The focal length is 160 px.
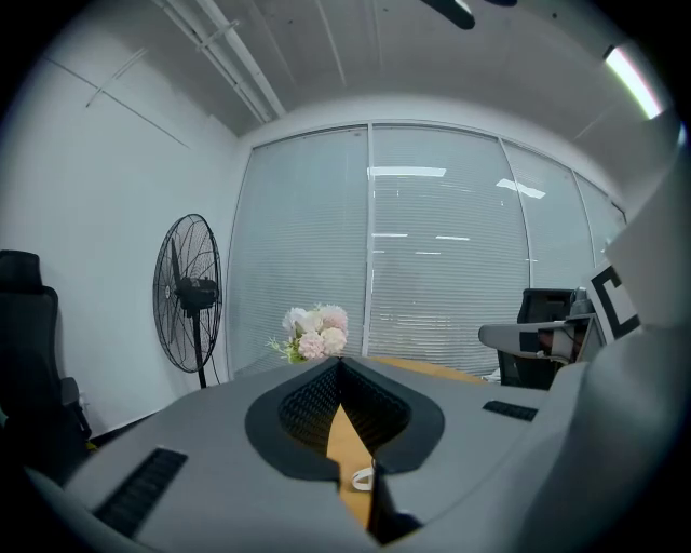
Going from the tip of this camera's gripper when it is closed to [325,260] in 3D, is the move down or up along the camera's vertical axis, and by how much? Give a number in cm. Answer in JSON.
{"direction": "up", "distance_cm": 15.5}

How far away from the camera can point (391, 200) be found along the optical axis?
0.963 meters

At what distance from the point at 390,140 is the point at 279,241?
111.8 cm

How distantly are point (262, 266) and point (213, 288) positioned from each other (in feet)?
1.328

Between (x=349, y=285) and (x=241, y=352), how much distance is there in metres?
1.024

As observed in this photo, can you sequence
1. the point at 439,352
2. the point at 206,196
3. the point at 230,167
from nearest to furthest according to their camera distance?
the point at 439,352 < the point at 206,196 < the point at 230,167

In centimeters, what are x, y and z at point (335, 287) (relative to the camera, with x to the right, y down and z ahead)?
(-5.3, 6.7, 99.5)

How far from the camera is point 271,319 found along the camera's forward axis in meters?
1.067

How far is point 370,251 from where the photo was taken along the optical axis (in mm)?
964

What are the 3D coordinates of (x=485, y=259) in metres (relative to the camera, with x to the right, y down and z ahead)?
(0.884, -0.108, 0.828)

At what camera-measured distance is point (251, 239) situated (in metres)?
1.145

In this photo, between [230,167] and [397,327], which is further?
[230,167]

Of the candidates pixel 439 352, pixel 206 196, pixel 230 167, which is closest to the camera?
pixel 439 352

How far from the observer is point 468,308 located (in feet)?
2.737

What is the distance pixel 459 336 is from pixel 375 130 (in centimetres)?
159.3

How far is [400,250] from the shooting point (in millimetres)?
938

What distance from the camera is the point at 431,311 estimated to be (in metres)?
0.880

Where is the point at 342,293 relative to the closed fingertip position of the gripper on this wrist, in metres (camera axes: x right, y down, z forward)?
(-0.015, 0.046, 0.874)

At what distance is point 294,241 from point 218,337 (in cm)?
100.2

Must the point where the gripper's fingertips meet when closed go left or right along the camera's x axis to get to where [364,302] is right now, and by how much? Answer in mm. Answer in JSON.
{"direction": "right", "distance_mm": 114}

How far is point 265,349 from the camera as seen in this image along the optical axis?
3.498 ft

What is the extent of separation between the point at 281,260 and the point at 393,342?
0.903 m

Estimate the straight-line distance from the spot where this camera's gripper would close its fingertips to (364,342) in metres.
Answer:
0.893

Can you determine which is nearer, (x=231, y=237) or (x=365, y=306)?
(x=365, y=306)

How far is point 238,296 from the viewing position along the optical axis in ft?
3.733

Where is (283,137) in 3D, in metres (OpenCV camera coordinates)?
(-0.539, -1.245, 1.141)

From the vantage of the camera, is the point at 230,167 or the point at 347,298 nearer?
the point at 347,298
